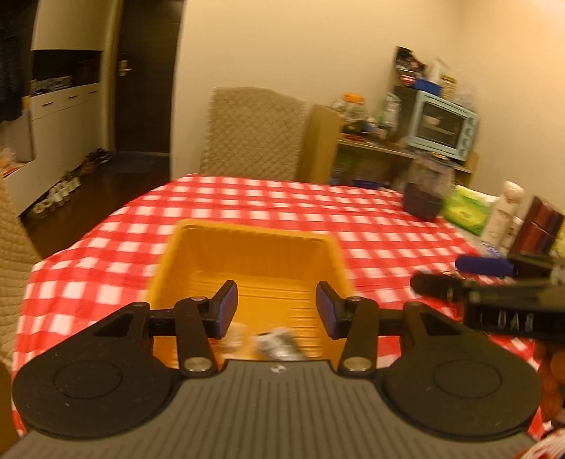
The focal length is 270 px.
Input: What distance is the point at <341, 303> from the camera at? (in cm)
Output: 10.7 centimetres.
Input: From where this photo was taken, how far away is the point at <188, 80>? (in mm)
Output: 1166 millimetres.
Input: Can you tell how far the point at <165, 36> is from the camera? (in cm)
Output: 212.9 centimetres.
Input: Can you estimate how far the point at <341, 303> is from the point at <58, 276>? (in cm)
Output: 38.2 centimetres.
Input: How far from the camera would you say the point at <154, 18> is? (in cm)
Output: 199.1 centimetres.
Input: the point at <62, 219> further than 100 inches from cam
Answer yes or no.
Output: No.
